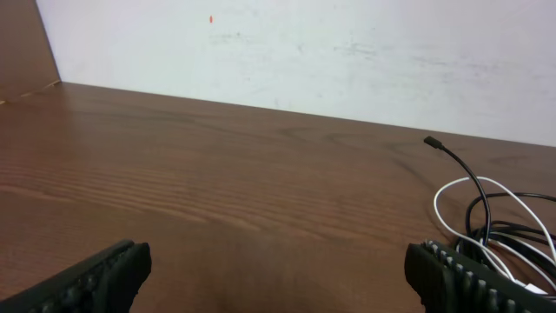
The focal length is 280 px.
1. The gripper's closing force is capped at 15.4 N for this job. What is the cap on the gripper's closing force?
The closing force is capped at 15.4 N.
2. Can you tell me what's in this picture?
A brown wood-grain surface with a bundle of black and white cables at the right, a pale wall behind it, and two dark ridged gripper fingers at the bottom edges.
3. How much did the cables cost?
The photo can't tell me what the cables cost.
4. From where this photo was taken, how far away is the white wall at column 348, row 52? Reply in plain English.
It's about 543 mm away.
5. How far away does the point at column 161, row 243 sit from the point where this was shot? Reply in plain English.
293 mm.
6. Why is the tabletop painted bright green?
It isn't green; it's brown.
